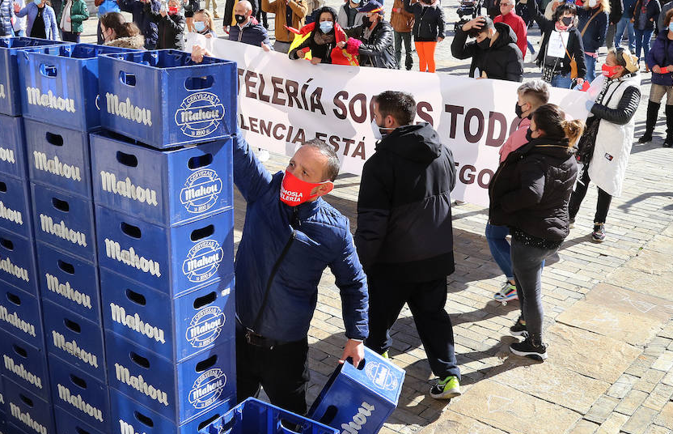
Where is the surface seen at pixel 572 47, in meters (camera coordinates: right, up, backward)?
(3.26, 2.35, -11.44)

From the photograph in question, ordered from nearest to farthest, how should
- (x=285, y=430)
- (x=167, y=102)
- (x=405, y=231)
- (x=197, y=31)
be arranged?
(x=167, y=102) < (x=285, y=430) < (x=405, y=231) < (x=197, y=31)

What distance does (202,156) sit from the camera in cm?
336

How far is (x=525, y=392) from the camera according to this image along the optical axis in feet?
18.9

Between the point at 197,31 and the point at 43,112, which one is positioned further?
the point at 197,31

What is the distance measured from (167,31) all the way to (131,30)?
5.11m

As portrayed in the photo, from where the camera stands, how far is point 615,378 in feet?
19.7

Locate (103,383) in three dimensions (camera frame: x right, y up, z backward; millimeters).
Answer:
(-1097, -781, -3762)

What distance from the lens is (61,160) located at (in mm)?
3542

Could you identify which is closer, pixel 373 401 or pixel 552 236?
pixel 373 401

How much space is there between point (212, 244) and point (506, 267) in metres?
4.00

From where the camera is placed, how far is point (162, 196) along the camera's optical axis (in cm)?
318

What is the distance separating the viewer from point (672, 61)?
1198cm

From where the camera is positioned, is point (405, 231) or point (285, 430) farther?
point (405, 231)

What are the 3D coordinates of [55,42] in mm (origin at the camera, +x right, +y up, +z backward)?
(-1512, 936, -4355)

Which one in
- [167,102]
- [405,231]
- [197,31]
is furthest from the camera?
[197,31]

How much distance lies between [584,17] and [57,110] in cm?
1444

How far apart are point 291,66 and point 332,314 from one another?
367 centimetres

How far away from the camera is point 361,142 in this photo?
356 inches

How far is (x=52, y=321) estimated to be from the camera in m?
3.91

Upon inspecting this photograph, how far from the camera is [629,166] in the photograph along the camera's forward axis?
11635 mm

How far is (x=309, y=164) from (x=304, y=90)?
566 cm

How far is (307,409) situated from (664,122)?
11.3m
